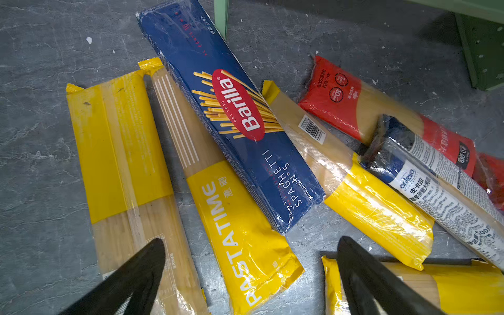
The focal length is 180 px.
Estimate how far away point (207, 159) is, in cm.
20.1
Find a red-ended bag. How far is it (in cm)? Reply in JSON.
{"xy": [344, 101], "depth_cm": 25.2}
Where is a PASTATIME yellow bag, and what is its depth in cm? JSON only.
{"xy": [260, 265], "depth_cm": 18.9}
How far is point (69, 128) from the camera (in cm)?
21.2
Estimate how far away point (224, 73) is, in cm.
18.9
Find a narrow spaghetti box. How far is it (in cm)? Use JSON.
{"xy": [228, 103], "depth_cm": 18.8}
